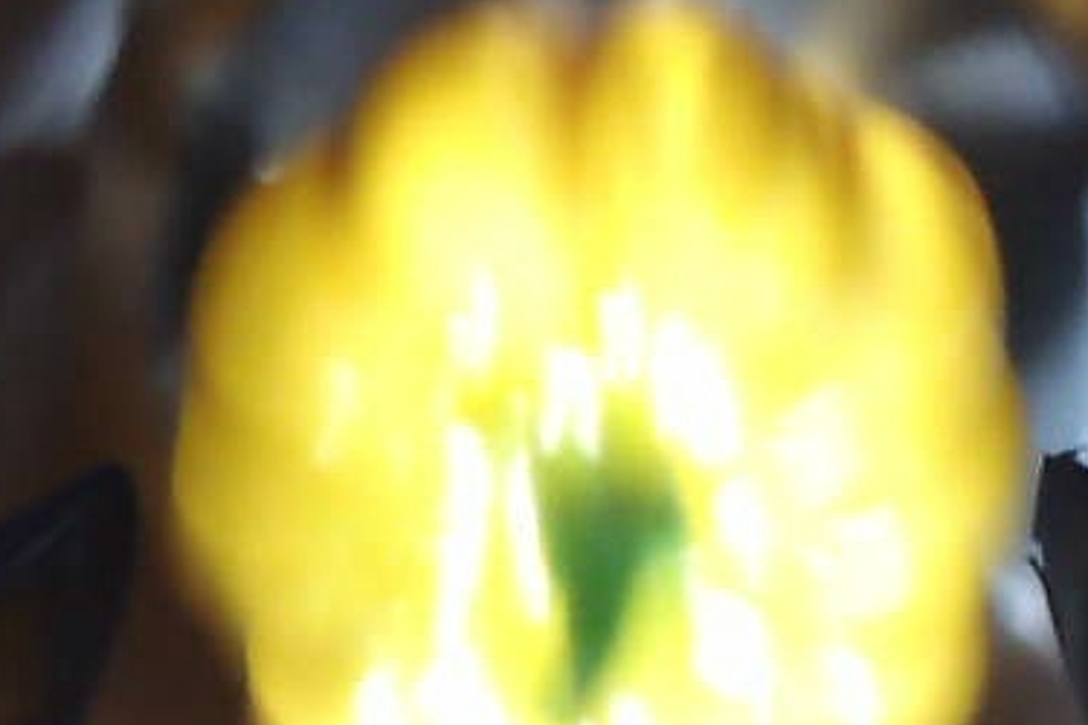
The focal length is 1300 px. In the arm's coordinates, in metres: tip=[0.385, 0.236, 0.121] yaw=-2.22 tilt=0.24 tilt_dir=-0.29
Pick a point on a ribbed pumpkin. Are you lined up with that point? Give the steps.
Ribbed pumpkin: at (593, 575)
Spot straight below the gripper: (596, 504)
Offset right in the picture ≈ 0.001 m
Offset up in the picture ≈ 0.003 m
Picture right, in the arm's axes = (cos(yaw), sin(yaw)) = (cos(-2.22), sin(-2.22)) = (-0.605, -0.797)
Picture up, in the arm's axes = (-sin(yaw), cos(yaw)) = (0.797, -0.605)
Move = offset right × picture right + offset up × picture up = 0.001 × (-0.605, -0.797) + 0.003 × (0.797, -0.605) = (0.002, -0.003) m
Goal = tip + move = (0.385, 0.236) + (0.002, -0.003) = (0.387, 0.233) m
Distance to move = √(0.002² + (-0.003)²) = 0.004 m
Lined up (within 0.02 m)? 0.004 < 0.02, so yes
